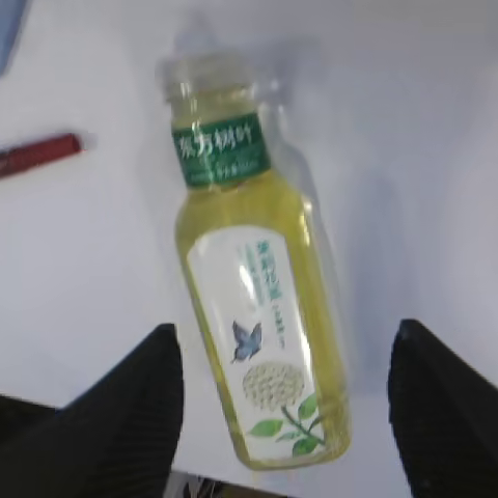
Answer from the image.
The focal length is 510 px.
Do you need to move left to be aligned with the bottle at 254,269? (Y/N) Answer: Y
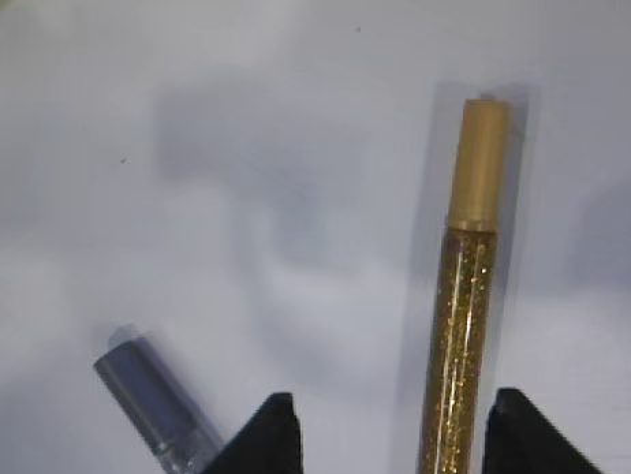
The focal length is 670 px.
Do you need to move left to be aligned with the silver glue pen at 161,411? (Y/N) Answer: Y
